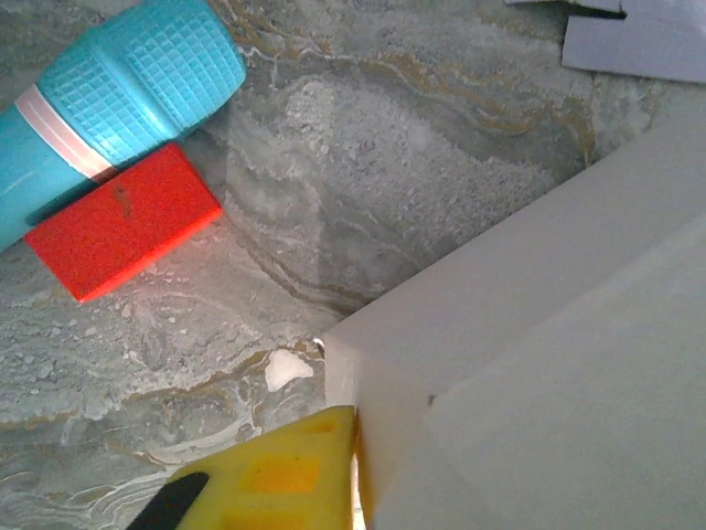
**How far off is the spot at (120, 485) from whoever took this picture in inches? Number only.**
7.2

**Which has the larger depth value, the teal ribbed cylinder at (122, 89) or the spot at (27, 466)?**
spot at (27, 466)

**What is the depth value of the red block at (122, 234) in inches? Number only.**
6.0

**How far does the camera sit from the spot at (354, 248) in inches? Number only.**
8.1

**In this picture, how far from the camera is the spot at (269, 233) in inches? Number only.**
7.7

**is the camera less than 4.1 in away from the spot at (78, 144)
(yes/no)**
No.

